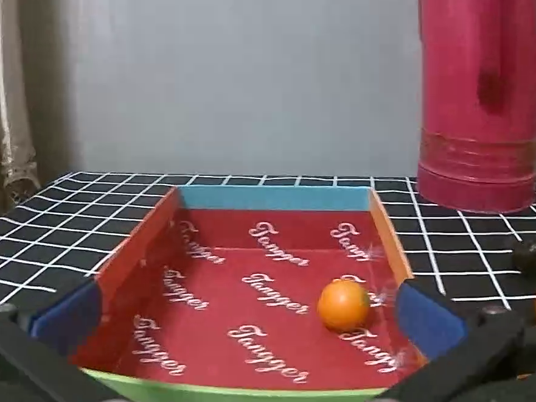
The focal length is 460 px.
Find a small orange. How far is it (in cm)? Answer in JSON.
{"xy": [345, 304], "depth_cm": 26.2}
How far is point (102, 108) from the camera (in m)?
0.663
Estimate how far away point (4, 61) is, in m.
0.578
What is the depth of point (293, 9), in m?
0.569
